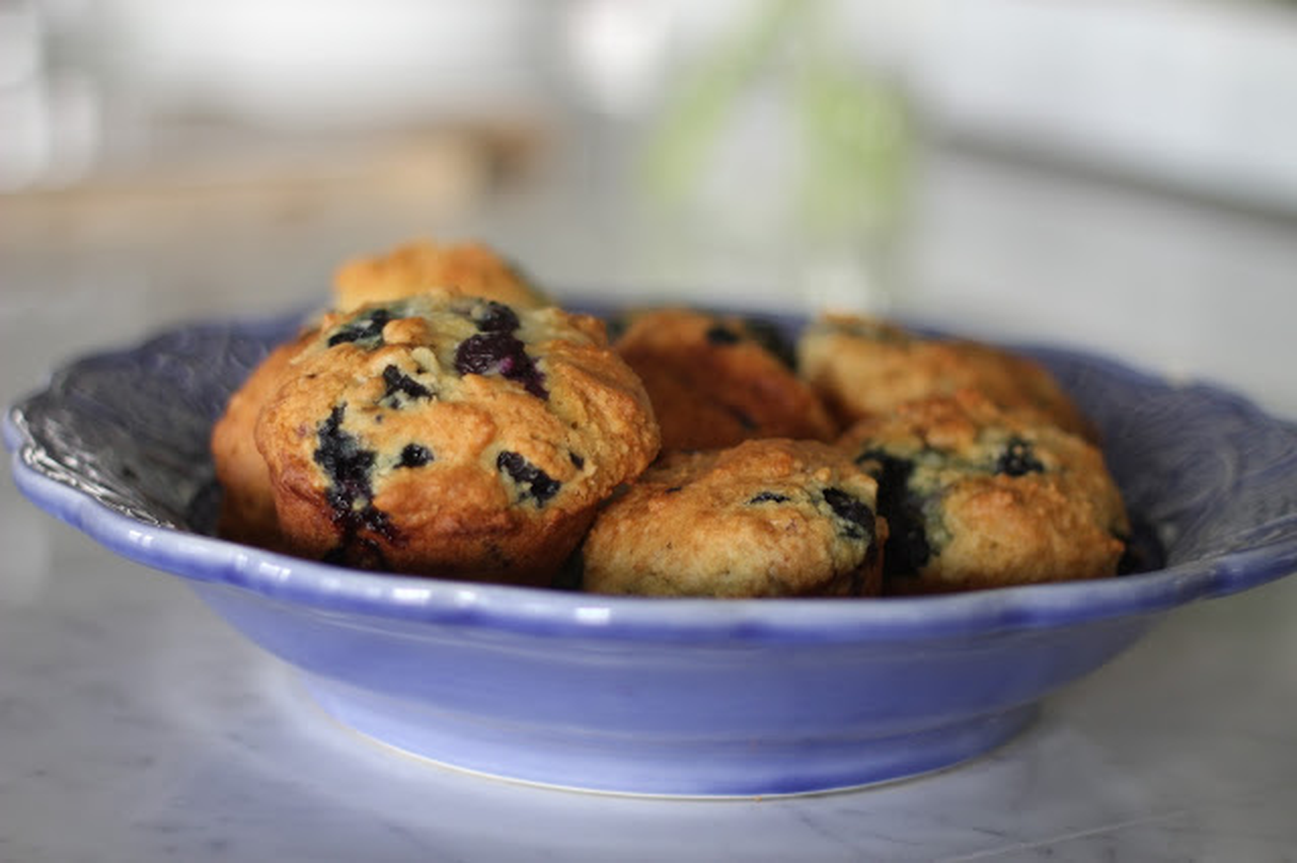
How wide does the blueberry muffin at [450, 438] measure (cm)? ~7 cm
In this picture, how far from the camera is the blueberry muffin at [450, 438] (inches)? ~18 in
